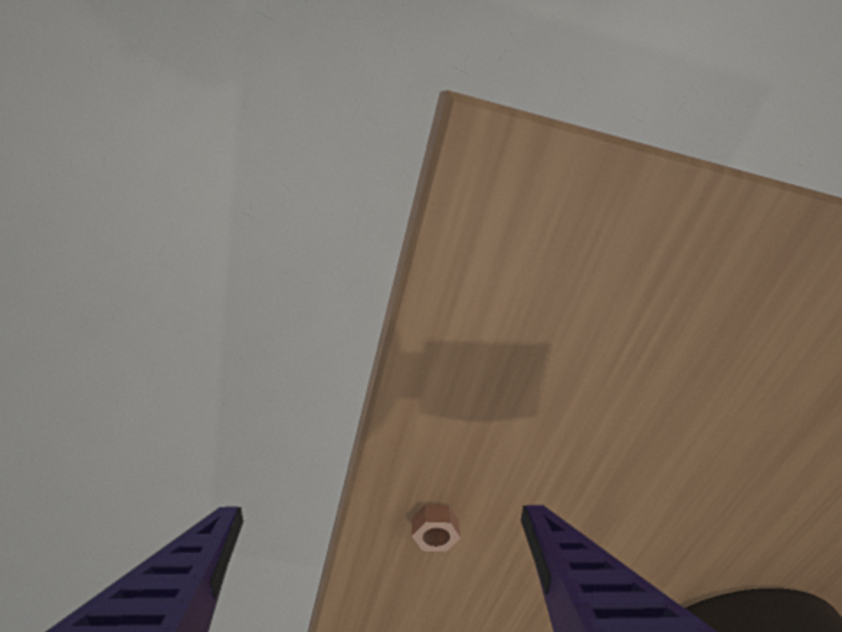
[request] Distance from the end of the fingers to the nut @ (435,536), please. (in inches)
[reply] The fingertips are 2.5 inches from the nut @ (435,536).
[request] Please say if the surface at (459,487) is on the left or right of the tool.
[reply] Right.
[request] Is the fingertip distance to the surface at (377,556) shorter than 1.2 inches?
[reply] no
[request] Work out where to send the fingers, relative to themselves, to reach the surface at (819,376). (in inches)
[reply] 5.6 inches to the right, 0.9 inches up and 1.2 inches forward, relative to the hand.
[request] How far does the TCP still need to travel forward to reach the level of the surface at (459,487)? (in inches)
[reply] 1.5 inches ahead.
